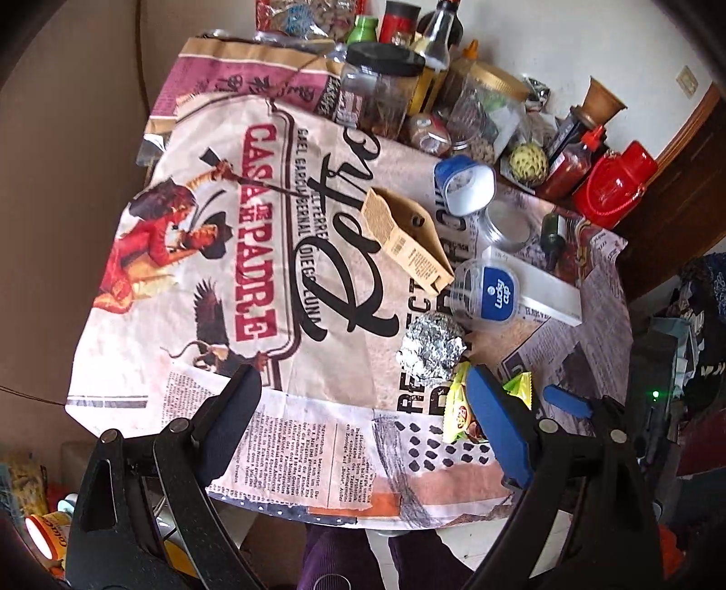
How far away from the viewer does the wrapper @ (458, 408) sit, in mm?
around 204 millimetres
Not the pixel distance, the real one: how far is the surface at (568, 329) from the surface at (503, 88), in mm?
around 308 millimetres
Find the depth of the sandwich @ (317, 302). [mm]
sandwich not visible
